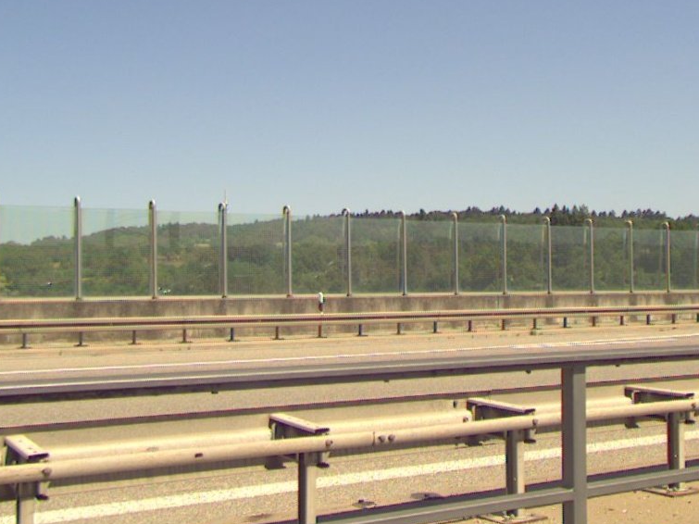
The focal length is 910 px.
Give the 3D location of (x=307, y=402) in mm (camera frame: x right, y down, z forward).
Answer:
(-493, 1594, 10827)

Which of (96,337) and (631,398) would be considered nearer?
(631,398)

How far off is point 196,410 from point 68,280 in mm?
13911

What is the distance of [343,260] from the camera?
89.0 feet

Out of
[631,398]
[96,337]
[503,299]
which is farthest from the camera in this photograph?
[503,299]

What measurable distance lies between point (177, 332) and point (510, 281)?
11858 mm

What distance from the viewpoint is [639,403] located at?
18.2 ft

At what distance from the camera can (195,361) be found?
55.2 ft

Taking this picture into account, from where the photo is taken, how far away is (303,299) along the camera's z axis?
26273mm

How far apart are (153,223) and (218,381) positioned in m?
11.7

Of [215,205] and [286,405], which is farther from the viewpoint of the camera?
[215,205]

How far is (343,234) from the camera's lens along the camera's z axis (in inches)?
1067

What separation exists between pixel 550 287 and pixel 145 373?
1965 centimetres

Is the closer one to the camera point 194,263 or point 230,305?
point 230,305

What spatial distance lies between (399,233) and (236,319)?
664 cm

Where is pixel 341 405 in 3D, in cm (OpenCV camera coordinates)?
(-10, 161, 1069)

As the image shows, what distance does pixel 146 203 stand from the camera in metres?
24.2

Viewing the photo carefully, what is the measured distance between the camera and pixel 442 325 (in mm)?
27787

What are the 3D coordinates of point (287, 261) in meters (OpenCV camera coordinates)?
(-1.79, -0.02, 26.10)

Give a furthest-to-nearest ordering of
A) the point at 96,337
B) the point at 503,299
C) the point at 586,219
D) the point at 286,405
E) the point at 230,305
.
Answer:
the point at 586,219, the point at 503,299, the point at 230,305, the point at 96,337, the point at 286,405

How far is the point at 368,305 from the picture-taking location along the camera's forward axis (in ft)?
90.0

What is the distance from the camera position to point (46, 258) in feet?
176

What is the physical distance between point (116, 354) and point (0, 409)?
8876 mm
